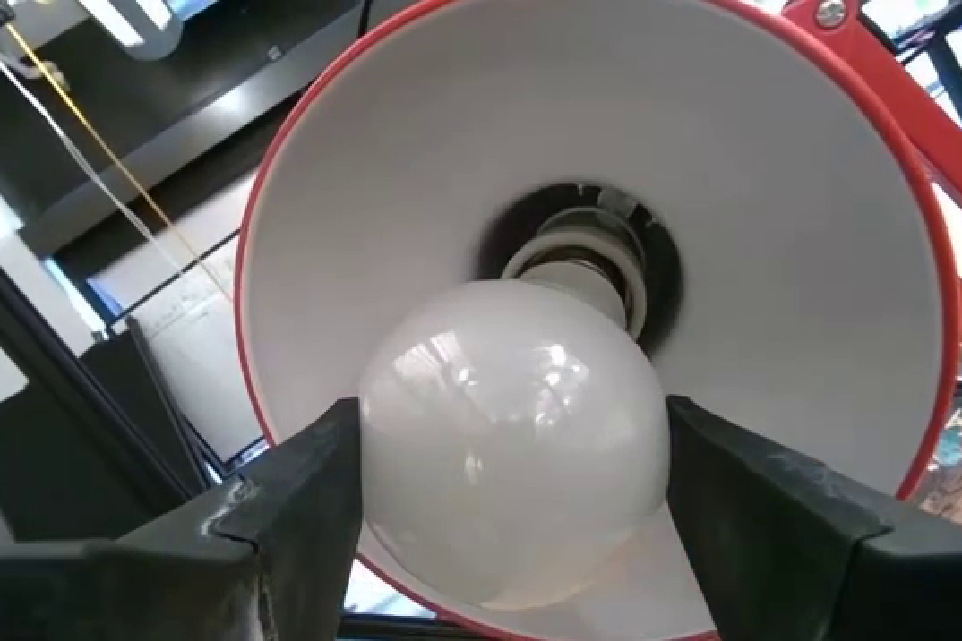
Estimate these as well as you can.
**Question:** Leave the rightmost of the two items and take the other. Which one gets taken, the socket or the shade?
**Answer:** The shade

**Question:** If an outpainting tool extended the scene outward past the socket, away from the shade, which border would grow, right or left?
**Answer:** Right

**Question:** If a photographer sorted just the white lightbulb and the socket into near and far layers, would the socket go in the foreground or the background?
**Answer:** The background

